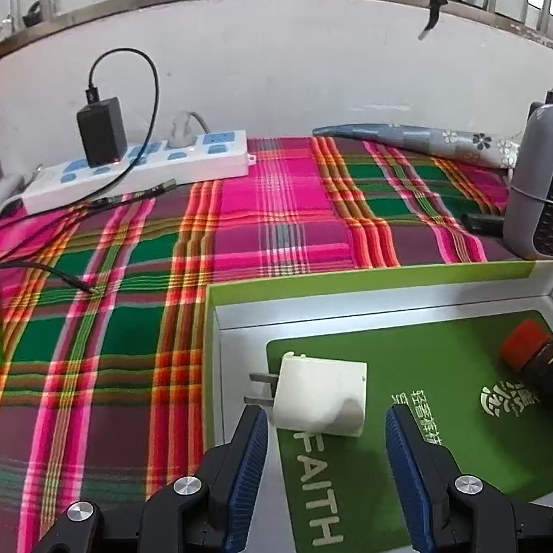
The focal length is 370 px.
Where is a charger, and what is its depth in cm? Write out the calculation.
Position in the image: (322, 395)
Edge pixels: (302, 432), (313, 357)
Size in pixels = √((313 - 302)² + (432 - 357)²) = 76 px
Actual size ≈ 3.4 cm
Depth = focal length · actual size / size in pixels = 370 · 3.4 / 76 = 16.6 cm
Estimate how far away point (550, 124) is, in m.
0.19
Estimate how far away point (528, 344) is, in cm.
17.3
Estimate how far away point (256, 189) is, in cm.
31.9
